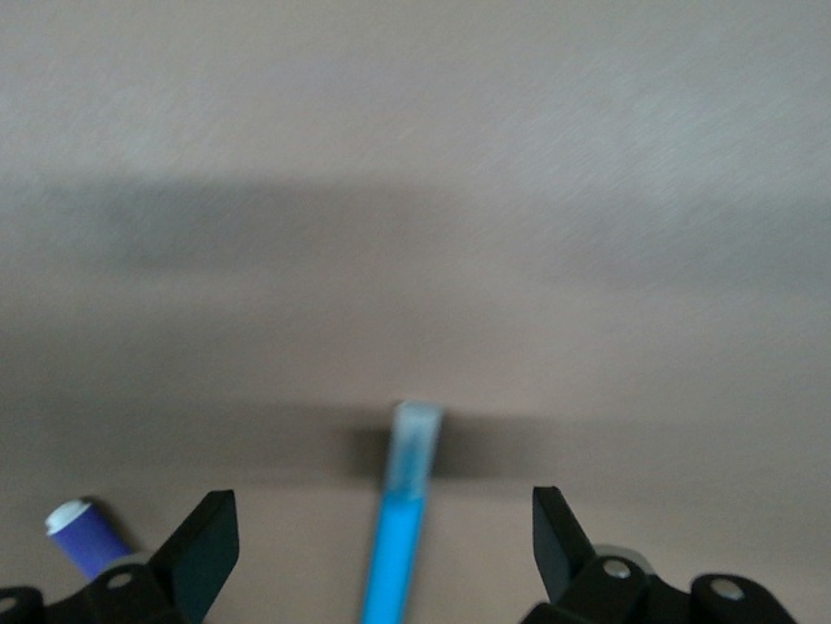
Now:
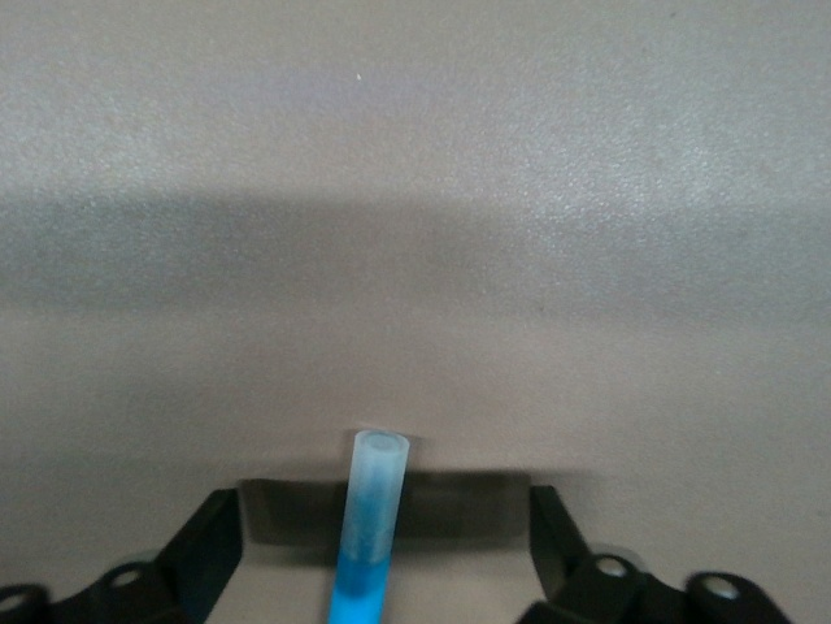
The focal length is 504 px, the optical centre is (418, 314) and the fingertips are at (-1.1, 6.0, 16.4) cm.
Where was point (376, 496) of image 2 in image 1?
[416, 450]
